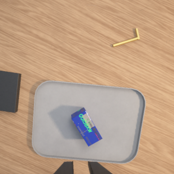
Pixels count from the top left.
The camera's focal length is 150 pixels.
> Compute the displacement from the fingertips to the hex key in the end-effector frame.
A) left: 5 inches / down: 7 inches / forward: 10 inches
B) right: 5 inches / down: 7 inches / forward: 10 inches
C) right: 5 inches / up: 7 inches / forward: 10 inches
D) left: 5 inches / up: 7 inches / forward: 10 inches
C)
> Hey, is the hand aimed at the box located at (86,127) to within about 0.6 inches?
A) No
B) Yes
A)
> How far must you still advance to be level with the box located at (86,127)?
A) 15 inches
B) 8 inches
B)
